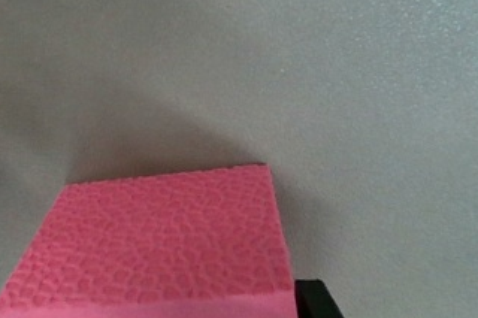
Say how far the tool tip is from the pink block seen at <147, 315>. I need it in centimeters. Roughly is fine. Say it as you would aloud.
six centimetres
